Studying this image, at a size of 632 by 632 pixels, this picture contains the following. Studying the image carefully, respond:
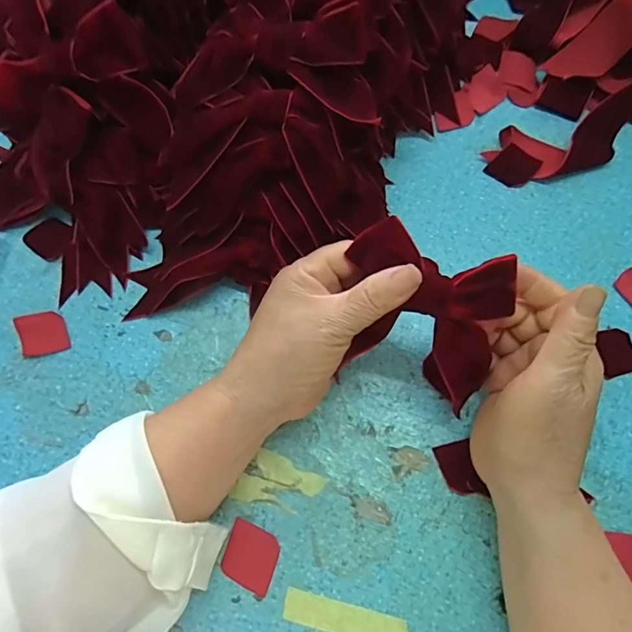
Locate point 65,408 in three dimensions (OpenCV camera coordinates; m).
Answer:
(-0.177, 0.065, 0.327)

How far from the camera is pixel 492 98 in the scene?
401 mm

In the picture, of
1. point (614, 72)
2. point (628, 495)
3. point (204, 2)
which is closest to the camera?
point (628, 495)

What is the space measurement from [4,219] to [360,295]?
0.988 ft

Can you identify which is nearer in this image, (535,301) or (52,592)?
(52,592)

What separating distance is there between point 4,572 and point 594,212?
449 mm

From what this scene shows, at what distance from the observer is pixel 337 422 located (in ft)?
1.054

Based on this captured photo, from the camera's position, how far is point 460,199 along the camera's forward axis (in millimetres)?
374

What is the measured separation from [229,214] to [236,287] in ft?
0.194

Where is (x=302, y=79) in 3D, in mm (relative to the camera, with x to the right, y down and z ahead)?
(-9, -153, 299)

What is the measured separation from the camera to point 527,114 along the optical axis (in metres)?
0.398

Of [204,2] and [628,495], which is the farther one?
[204,2]

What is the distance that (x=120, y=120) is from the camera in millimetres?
331

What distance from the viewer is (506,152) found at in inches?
14.88

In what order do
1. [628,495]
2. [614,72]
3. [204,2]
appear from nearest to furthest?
[628,495]
[204,2]
[614,72]

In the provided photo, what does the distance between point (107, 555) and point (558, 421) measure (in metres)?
0.247

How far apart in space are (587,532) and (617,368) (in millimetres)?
136

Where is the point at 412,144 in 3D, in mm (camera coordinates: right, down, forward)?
(82, -145, 392)

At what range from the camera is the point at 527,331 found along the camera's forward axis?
28.5 centimetres

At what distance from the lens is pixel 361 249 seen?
0.899 feet

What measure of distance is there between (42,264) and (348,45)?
10.98 inches

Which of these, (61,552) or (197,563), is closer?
(61,552)

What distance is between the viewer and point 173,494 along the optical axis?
24.9cm
